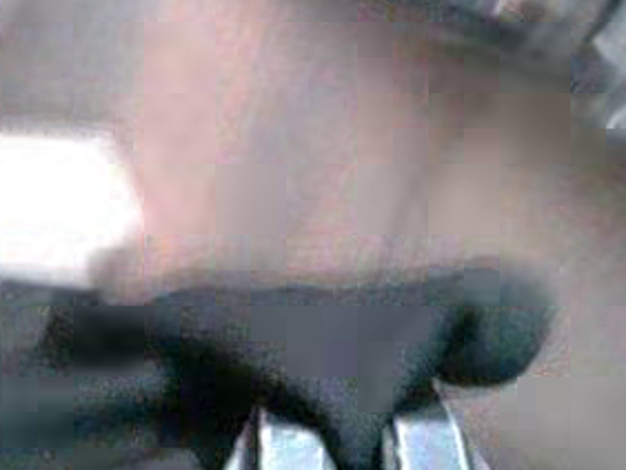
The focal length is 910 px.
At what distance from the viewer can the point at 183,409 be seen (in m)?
0.102

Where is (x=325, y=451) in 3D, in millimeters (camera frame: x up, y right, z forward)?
(-20, 1, 83)

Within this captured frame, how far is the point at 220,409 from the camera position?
95 millimetres

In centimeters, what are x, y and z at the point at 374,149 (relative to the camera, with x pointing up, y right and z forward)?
(8.5, 5.9, 92.3)

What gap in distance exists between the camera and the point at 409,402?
0.089m

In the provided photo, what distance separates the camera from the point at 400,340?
94mm

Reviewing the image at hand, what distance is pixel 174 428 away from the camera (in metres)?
0.101

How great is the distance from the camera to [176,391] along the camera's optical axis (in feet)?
0.334

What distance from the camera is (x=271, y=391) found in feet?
0.291

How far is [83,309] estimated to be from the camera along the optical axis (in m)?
0.115

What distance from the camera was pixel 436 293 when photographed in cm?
10.2
